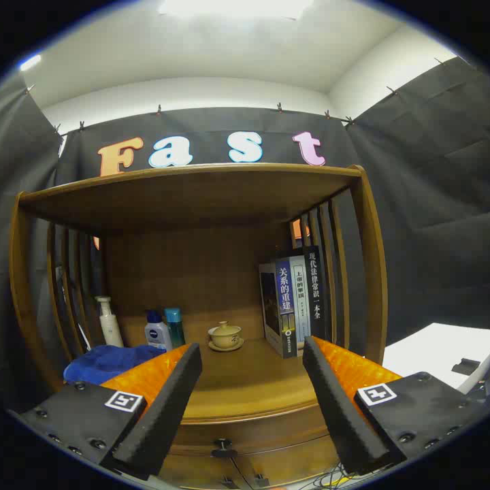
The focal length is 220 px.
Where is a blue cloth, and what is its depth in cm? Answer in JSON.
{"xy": [107, 361], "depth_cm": 29.5}
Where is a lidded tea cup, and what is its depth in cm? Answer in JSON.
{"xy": [224, 335], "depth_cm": 46.3}
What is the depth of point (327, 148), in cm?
114.4
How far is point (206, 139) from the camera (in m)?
1.000
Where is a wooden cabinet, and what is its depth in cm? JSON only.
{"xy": [365, 272], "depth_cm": 29.3}
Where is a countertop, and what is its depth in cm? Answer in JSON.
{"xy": [250, 391], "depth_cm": 29.5}
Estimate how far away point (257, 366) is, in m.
0.391
